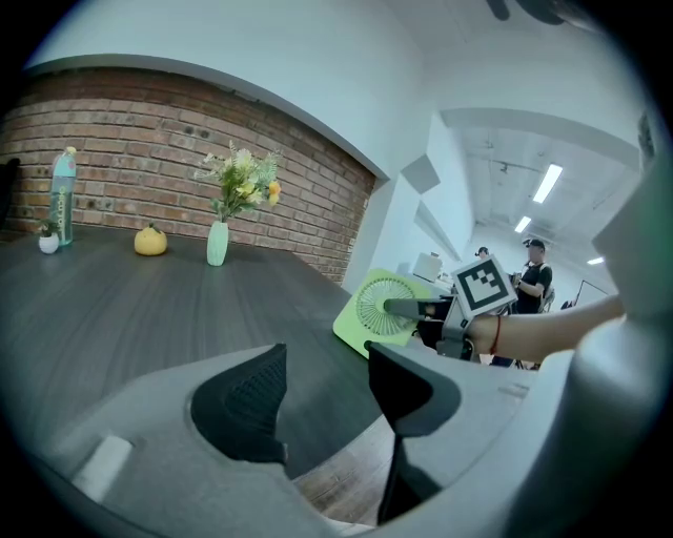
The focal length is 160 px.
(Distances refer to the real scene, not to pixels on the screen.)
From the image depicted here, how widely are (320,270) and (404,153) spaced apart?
1019mm

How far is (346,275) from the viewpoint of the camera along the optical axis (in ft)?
4.100

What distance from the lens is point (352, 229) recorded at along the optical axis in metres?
1.140

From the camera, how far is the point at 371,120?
732 mm

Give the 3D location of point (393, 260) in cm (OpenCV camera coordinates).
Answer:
(50.8, -5.1, 127.5)

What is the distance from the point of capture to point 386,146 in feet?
2.873

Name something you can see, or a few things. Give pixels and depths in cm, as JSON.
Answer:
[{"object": "fan", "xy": [379, 309], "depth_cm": 28.2}]

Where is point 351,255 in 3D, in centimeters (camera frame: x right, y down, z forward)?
(14.6, -8.1, 122.9)

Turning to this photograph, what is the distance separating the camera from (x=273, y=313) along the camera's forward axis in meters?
0.301

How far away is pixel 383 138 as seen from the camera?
836 millimetres

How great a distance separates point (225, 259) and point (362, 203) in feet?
3.154

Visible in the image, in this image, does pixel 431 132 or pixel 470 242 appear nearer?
pixel 431 132

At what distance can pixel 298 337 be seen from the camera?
0.258 m

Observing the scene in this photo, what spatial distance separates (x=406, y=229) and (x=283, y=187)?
1.003m

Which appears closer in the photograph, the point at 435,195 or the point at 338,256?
the point at 338,256

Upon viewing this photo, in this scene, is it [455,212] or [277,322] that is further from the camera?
[455,212]

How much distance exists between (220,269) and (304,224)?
578 millimetres

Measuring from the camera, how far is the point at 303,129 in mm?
672
